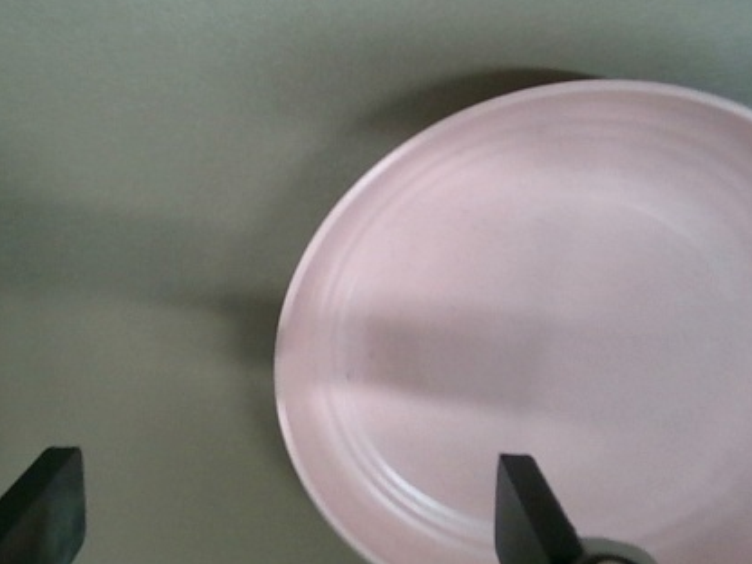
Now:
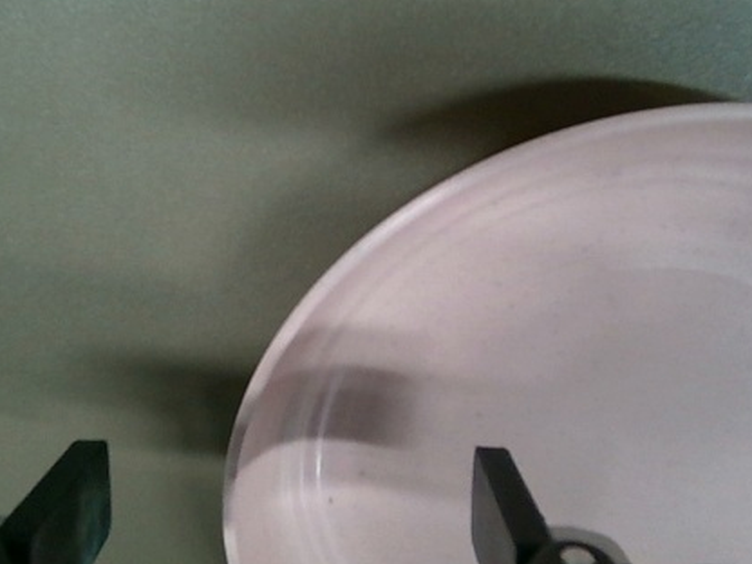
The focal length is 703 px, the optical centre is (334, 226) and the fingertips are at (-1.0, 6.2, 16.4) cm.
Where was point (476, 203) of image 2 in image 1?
[441, 153]
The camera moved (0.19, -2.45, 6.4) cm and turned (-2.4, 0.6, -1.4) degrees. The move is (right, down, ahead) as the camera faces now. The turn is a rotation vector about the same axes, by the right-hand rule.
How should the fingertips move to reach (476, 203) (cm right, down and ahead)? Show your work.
Match in image 1: (441, 153)
Lens distortion: small
Corrected for the turn = (441, 153) rotated by (2.4, -0.6, 1.4) degrees = (436, 126)
Parallax in y = 126 - 203 = -77 px
Pixels from centre = 126 - 226 = -100 px
Depth = (focal length × move down - pixels from centre × move ahead) / parallax = (703 × (-2.45) - (-100) × 6.4) / (-77) = (-1722.35 - (-640)) / (-77) = -1082.35 / (-77) = 14.1 cm
Right of the camera = (x - centre x) × depth / focal length = (476 - 334) × 14.1 / 703 = 2.8 cm
Down from the camera = (y - centre y) × depth / focal length = (203 - 226) × 14.1 / 703 = -0.5 cm
Offset = (right, down, depth) - fingertips = (2.8, -0.5, 14.1) - (-1.0, 6.2, 16.4) = (3.8, -6.7, -2.3) cm
Between the fingers? no
